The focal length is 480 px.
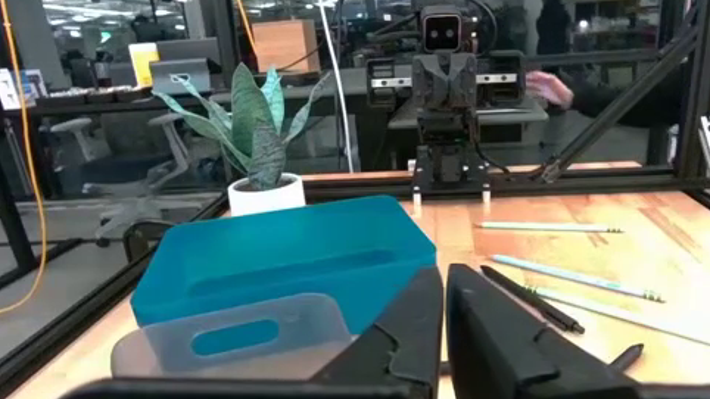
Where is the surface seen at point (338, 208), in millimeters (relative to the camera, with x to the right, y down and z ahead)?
(-18, 10, 565)

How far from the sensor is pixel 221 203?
0.793 metres

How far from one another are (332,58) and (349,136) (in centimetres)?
18.0

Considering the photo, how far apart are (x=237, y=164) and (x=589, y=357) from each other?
1.989 feet

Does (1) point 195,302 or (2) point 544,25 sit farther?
(2) point 544,25

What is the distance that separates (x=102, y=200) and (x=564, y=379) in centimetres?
383.3

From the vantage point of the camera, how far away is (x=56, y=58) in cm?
309.9

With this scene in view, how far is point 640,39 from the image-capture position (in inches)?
105.99

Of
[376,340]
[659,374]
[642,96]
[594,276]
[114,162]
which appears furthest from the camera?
[114,162]

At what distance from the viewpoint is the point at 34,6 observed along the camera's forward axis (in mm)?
3023

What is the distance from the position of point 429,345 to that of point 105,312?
53.5cm

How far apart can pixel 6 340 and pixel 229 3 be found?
1737 millimetres

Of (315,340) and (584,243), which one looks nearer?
(315,340)

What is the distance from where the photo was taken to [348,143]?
111.4 centimetres

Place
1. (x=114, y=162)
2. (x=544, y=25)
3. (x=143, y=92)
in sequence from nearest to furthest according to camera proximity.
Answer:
(x=143, y=92) → (x=544, y=25) → (x=114, y=162)

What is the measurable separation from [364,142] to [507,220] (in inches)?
21.66

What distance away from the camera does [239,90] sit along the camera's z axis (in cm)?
54.1

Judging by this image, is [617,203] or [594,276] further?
[617,203]

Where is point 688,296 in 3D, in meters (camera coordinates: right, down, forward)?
(0.316, 0.092, 0.420)

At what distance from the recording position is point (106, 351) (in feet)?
1.474

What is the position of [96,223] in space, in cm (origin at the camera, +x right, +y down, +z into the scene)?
(-169.5, 15.7, 330.4)

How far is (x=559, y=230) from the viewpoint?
1.950 feet

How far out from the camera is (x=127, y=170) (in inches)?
132.72
